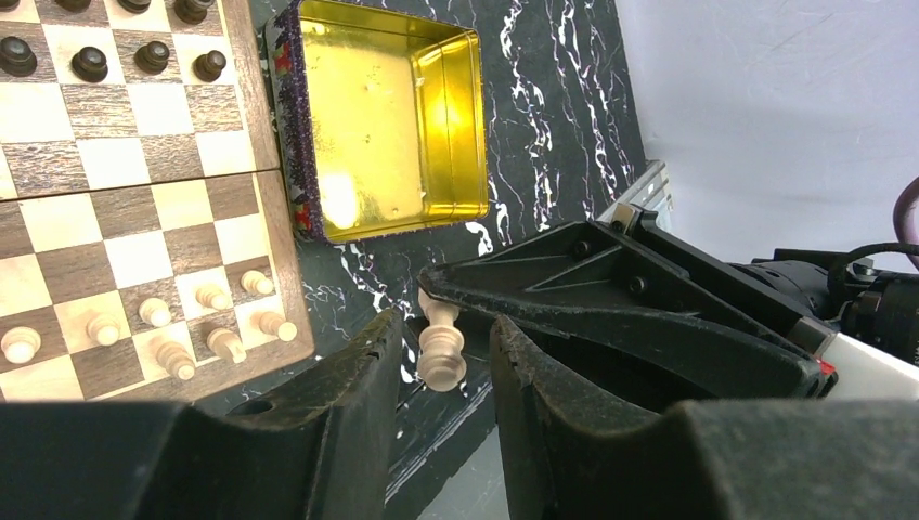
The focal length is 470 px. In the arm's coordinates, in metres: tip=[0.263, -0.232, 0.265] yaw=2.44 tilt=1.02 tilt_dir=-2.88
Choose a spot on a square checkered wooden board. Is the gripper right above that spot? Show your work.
Square checkered wooden board: at (142, 129)
Spot straight below the gripper: (219, 264)
Gap right in the picture ~ -0.039 m
Gap up in the picture ~ 0.083 m
Picture right, in the arm's axes = (cos(yaw), sin(yaw)) = (cos(2.44), sin(2.44)) = (-0.764, 0.645)
Picture up, in the arm's axes = (-sin(yaw), cos(yaw)) = (-0.645, -0.764)
Move = gap right * picture right + gap up * picture up = -0.039 * (-0.764, 0.645) + 0.083 * (-0.645, -0.764) = (-0.024, -0.089) m
New position = tip + move = (0.263, -0.232) + (-0.024, -0.089) = (0.239, -0.321) m
Length of the move = sqrt((-0.024)**2 + (-0.089)**2) = 0.092 m
Lined up (within 0.02 m)? 0.092 >= 0.02, so no
